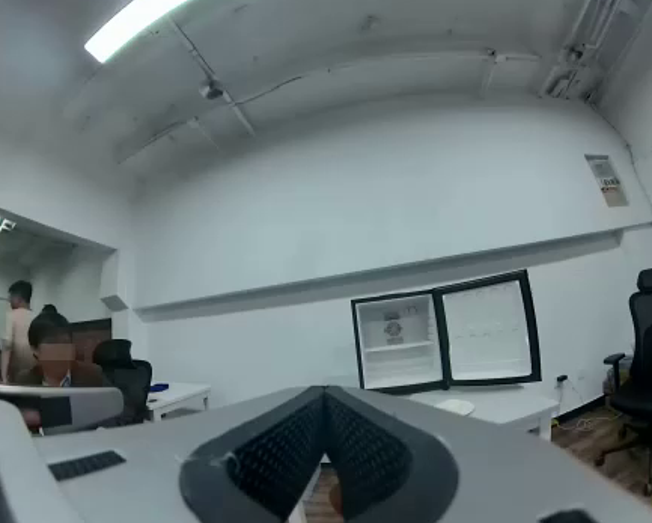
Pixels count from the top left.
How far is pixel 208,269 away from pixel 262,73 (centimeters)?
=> Somewhere around 166.9 cm.
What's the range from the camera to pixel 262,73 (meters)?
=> 1.522 m, roughly.
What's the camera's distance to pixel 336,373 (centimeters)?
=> 152.4 cm or so.
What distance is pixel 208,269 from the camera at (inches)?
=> Approximately 70.6 in.
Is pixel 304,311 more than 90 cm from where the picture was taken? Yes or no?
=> yes
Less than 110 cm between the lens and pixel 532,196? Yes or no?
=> no
